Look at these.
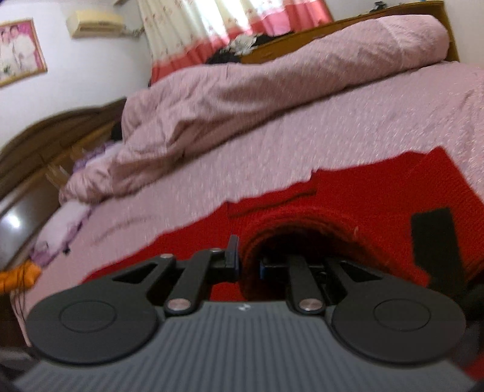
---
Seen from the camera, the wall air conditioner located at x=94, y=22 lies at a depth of 55 inches.
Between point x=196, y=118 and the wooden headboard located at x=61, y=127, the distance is 54 inches.
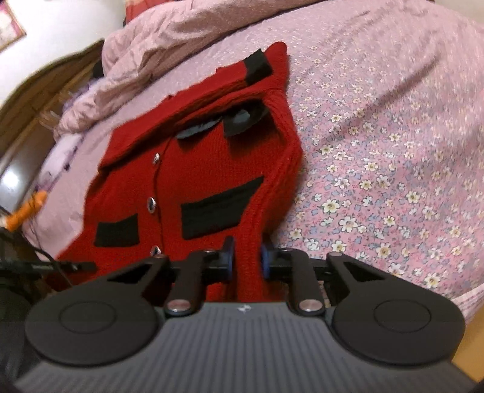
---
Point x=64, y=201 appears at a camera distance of 20 inches.
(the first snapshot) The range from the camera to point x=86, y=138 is 54 inches.
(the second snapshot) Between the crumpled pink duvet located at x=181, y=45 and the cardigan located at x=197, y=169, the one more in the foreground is the cardigan.
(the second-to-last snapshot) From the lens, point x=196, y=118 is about 24 inches away.
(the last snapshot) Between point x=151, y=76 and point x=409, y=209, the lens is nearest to point x=409, y=209.
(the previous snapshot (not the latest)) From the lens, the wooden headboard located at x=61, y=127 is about 47 inches away.
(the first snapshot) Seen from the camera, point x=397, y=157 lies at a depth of 9 inches.
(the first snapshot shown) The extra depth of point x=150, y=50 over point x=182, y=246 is 77 inches.
